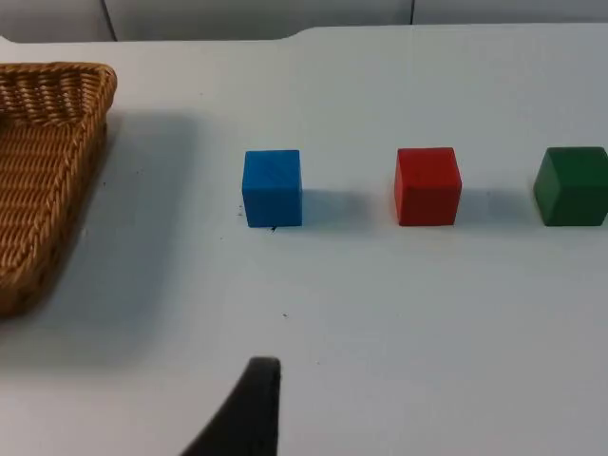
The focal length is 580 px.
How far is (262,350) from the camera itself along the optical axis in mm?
438

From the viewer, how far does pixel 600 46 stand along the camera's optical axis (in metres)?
0.690

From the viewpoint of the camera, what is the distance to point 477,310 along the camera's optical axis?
45.3 cm

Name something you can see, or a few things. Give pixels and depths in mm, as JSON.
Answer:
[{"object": "red cube", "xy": [427, 185], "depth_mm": 479}, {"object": "green cube", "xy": [572, 185], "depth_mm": 470}]

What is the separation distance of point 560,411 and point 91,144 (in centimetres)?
43.9

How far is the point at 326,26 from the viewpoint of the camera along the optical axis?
783mm

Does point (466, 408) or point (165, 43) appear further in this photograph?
point (165, 43)

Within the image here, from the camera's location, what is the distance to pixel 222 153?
1.941ft

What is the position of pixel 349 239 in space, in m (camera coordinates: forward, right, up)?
(0.508, 0.040, 0.004)

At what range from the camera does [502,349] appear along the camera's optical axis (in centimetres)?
42.9

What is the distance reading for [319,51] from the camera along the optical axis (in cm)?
70.9

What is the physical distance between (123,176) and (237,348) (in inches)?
9.30

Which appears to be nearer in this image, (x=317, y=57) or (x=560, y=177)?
(x=560, y=177)

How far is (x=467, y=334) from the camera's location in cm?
43.9

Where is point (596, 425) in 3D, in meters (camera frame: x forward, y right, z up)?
(0.388, 0.195, -0.120)

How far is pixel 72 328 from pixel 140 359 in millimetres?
66

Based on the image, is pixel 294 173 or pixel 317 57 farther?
pixel 317 57

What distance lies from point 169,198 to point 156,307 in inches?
4.99
